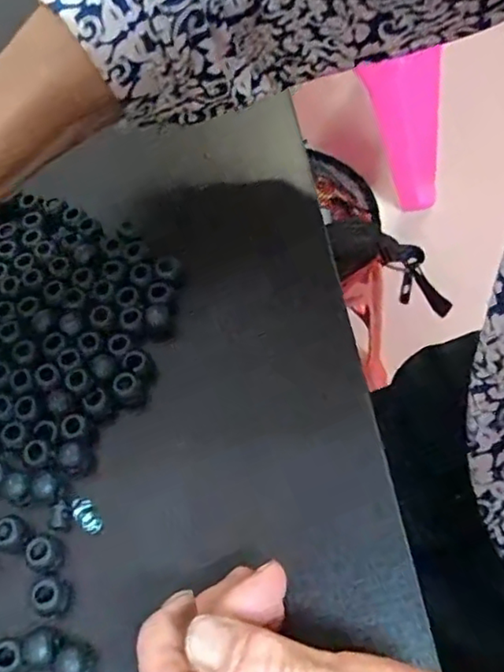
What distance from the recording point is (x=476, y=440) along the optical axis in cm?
36.0

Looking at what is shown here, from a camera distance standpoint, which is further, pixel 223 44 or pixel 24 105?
pixel 223 44

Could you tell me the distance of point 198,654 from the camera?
18.3 cm

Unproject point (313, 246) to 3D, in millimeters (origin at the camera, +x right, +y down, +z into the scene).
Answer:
(31, -48, 323)

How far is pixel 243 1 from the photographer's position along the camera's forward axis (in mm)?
282

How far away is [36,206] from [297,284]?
166 millimetres

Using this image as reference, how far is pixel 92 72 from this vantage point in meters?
0.263

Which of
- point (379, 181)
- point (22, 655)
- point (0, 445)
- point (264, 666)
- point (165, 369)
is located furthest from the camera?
point (379, 181)

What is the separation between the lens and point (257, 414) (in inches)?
11.95

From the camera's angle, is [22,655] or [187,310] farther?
[187,310]

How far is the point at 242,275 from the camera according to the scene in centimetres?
32.2

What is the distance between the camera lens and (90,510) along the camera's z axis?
0.266 meters

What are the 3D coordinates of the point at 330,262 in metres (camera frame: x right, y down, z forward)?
(0.040, -0.039, 0.320)

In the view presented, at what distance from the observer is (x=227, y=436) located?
0.301 m

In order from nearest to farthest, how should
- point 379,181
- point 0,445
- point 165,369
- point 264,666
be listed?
point 264,666 < point 0,445 < point 165,369 < point 379,181

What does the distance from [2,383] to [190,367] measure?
9.6 centimetres

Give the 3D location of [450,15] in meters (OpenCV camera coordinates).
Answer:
(0.088, -0.145, 0.279)

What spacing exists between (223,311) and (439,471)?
270 mm

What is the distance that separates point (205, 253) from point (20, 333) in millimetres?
109

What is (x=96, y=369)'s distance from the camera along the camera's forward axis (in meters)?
0.296

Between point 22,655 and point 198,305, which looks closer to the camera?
point 22,655
